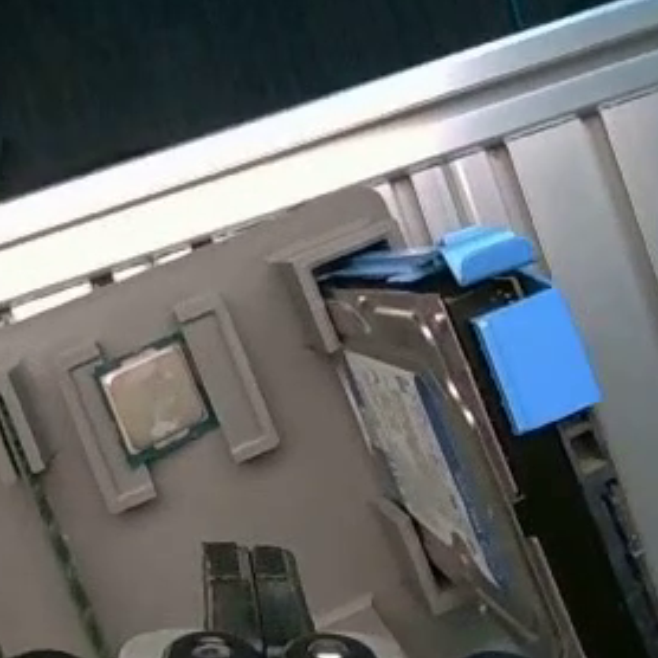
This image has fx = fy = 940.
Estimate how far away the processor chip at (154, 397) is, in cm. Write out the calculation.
True size ≈ 3.6 cm
Opposite edges: (137, 354), (174, 447)
Apparent size = √((174 - 137)² + (447 - 354)²) = 100 px
Distance = focal length × true size / apparent size = 940 × 3.6 / 100 = 33.8 cm
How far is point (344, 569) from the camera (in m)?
0.342
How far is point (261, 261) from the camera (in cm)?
34.5
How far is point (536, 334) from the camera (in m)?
0.195
